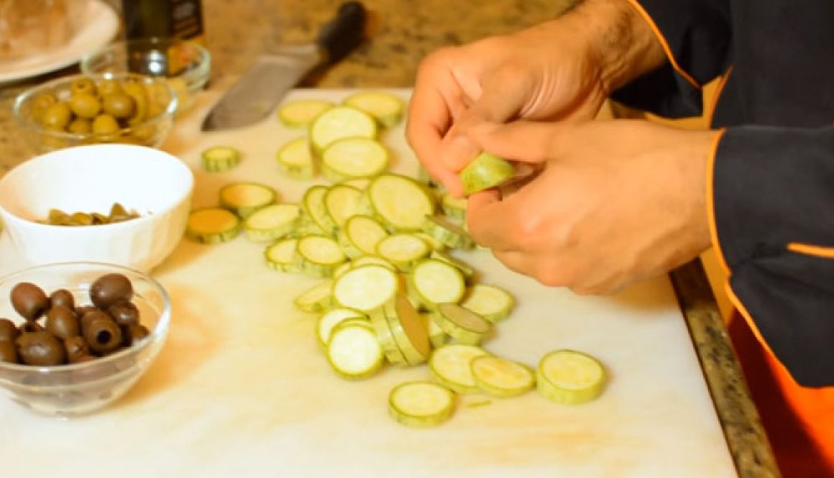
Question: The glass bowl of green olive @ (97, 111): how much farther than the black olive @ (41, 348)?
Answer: With the black olive @ (41, 348) set to zero depth, the glass bowl of green olive @ (97, 111) sits at 22.9 cm.

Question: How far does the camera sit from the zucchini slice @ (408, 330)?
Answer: From the viewpoint of this photo, the zucchini slice @ (408, 330) is 88.2 cm away.

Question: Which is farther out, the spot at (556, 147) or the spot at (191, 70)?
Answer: Comparing how far the spot at (556, 147) and the spot at (191, 70) are from the camera, the farther is the spot at (191, 70).

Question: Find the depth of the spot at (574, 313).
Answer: In this image, the depth of the spot at (574, 313) is roughly 94.0 cm.

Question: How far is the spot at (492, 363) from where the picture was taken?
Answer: The distance between the lens and the spot at (492, 363) is 88.1 cm.

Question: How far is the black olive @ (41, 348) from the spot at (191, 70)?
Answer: In the real scene, the black olive @ (41, 348) and the spot at (191, 70) are separated by 38.7 cm, point to point.

